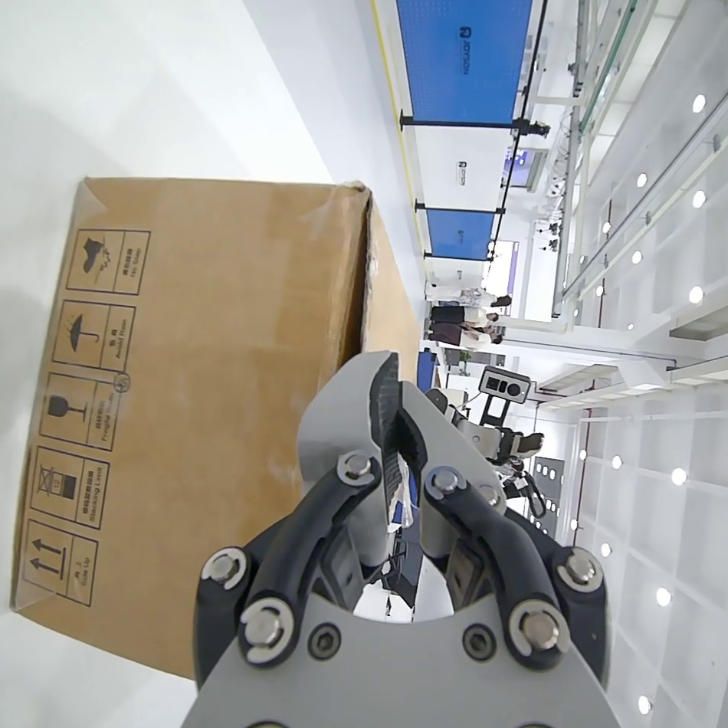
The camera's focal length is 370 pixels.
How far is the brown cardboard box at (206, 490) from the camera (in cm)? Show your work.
Actual size ≈ 23.0 cm
Edge pixels: (176, 673), (259, 183)
Size in pixels = √((259 - 176)² + (673 - 183)²) = 497 px
Distance from the camera = focal length × actual size / size in pixels = 370 × 23.0 / 497 = 17.1 cm
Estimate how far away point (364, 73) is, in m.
2.328
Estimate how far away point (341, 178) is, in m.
2.270
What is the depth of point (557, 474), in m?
7.852
